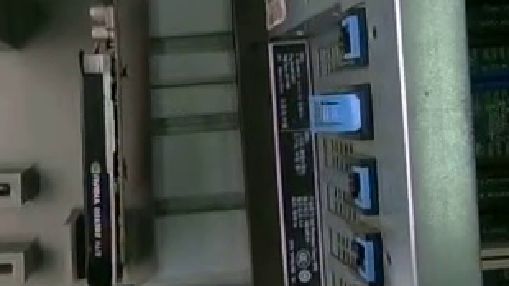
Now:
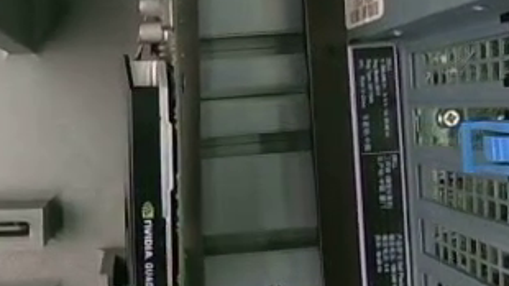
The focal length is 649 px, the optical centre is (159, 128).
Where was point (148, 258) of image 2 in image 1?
[96, 204]
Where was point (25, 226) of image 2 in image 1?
[6, 187]
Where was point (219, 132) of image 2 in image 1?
[168, 114]
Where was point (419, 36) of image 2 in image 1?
[318, 36]
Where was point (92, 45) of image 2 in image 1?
[63, 42]
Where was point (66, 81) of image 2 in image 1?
[42, 72]
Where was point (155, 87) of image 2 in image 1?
[100, 75]
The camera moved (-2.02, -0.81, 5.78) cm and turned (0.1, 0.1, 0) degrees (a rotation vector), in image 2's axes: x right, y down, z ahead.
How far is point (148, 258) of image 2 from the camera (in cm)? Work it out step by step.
Match in image 1: (96, 204)
Lens distortion: small
With the camera's turn undone = (96, 204) rotated by (-0.1, -0.1, 0) degrees = (95, 205)
Shift in x = 95 − 148 = -53 px
Pixels from centre = 95 − 159 = -64 px
Depth = (focal length × move right − pixels from centre × move ahead) ÷ shift = (649 × (-2.02) − (-64) × 5.78) ÷ (-53) = (-1310.98 − (-369.92)) ÷ (-53) = -941.06 ÷ (-53) = 17.8 cm
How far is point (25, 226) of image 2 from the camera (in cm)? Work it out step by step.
Match in image 1: (6, 187)
Lens distortion: small
With the camera's turn undone = (6, 187) rotated by (-0.1, -0.1, 0) degrees = (5, 188)
Shift in y = 188 − 226 = -38 px
Pixels from centre = 188 − 128 = 60 px
Depth = (focal length × move down − pixels from centre × move ahead) ÷ shift = (649 × (-0.81) − 60 × 5.78) ÷ (-38) = (-525.69 − 346.8) ÷ (-38) = -872.49 ÷ (-38) = 23.0 cm
